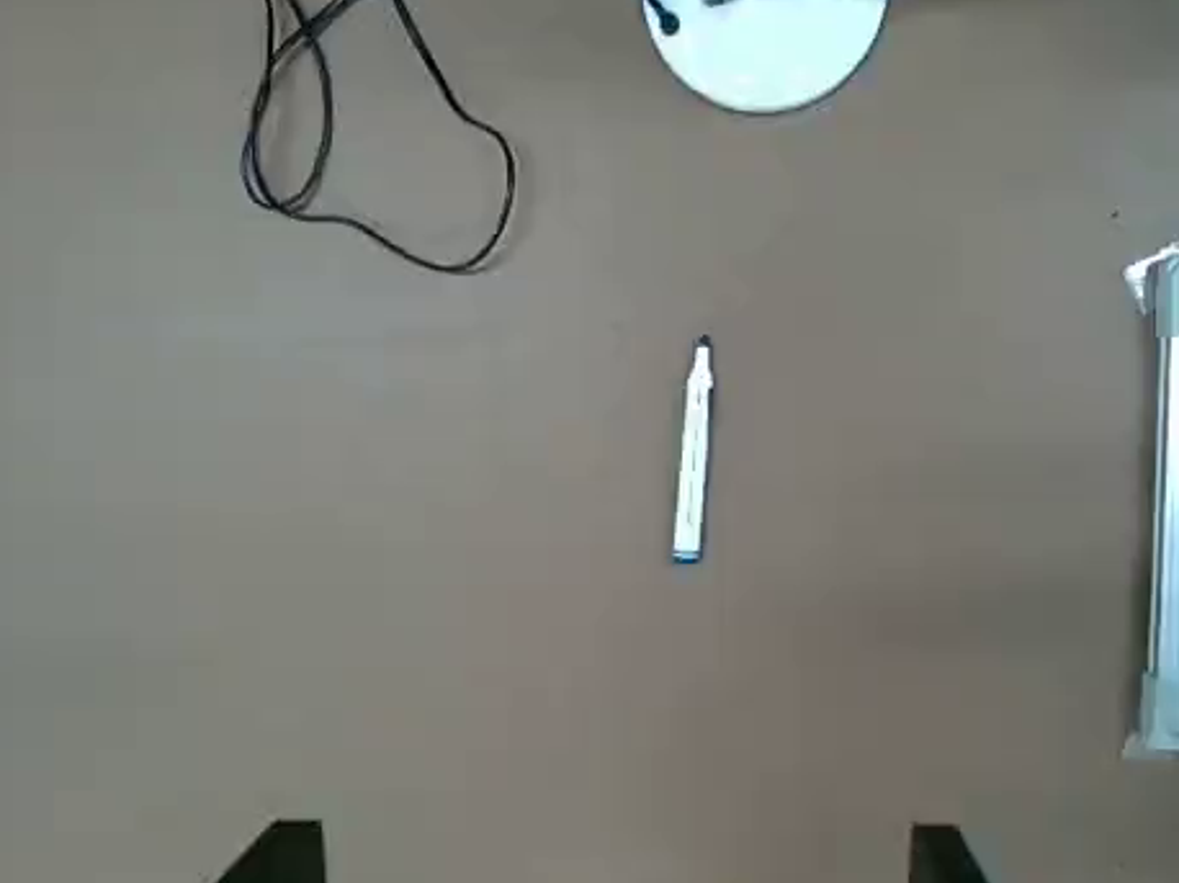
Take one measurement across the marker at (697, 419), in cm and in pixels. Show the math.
Actual size: about 13.7 cm
Edges: (687, 563), (703, 334)
Size in pixels = sqrt((703 - 687)^2 + (563 - 334)^2) = 230 px
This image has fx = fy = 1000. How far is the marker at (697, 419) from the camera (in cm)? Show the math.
Distance from the camera = focal length * actual size / size in pixels = 1000 * 13.7 / 230 = 59.6 cm
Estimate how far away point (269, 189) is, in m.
0.60
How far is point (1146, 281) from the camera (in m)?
0.58
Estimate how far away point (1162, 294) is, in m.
0.57
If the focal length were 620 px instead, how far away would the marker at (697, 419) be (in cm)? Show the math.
Distance from the camera = focal length * actual size / size in pixels = 620 * 13.7 / 230 = 36.9 cm
